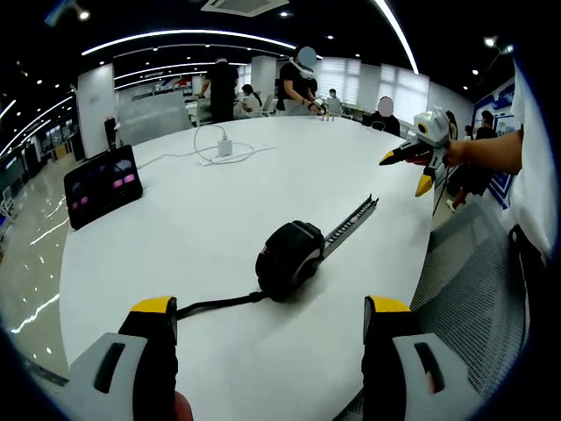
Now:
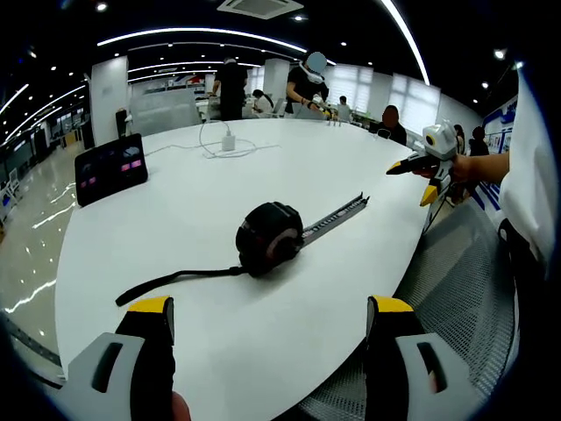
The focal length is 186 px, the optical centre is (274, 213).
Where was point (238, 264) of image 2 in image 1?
[258, 289]
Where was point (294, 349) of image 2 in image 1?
[326, 368]
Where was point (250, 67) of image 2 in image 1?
[237, 66]
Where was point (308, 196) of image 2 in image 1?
[316, 203]
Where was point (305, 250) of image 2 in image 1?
[324, 264]
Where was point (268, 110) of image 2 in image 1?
[257, 109]
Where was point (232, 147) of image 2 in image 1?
[229, 152]
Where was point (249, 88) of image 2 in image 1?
[238, 87]
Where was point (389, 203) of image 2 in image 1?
[396, 202]
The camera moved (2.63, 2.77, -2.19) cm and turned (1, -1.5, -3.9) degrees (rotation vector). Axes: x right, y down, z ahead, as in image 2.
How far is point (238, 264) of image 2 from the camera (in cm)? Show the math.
Match in image 1: (258, 289)
Lens distortion: small
With the camera's turn undone = (258, 289) rotated by (-1, 1.5, 3.9) degrees = (258, 292)
Parallax in y = 292 - 264 = 28 px
Pixels from centre = 292 - 213 = 79 px
Depth = (focal length * move down - pixels from centre * move ahead) / parallax = (186 * 2.77 - 79 * (-2.19)) / 28 = (515.22 - (-173.01)) / 28 = 688.23 / 28 = 24.6 cm
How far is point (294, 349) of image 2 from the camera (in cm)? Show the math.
Match in image 1: (326, 368)
Lens distortion: too large to triangulate
Estimated depth ≈ 15.9 cm
